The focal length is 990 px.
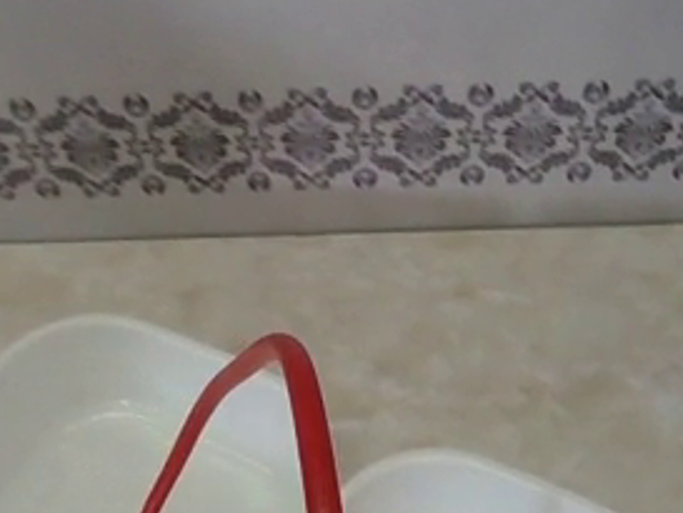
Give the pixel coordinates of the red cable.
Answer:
(316,484)

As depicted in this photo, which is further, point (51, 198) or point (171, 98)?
point (51, 198)

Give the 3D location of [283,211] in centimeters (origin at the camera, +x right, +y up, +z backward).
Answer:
(-3.3, 2.6, -57.0)

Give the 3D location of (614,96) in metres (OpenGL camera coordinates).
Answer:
(0.141, 0.083, -0.516)

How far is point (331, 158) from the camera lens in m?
0.542

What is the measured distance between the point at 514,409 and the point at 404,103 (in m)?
0.167

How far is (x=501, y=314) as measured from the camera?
54.1cm

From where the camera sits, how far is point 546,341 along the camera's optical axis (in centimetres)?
52.9

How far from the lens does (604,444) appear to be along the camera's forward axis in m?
0.486

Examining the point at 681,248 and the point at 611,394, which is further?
the point at 681,248

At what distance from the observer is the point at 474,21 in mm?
480

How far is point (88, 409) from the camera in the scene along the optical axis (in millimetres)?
492

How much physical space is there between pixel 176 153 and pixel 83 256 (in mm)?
90

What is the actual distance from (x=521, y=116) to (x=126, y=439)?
10.37 inches

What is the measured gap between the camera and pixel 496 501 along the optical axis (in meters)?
0.415

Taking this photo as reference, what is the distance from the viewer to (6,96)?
505mm

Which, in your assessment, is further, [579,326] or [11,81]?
[579,326]

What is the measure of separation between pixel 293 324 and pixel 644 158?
214 millimetres
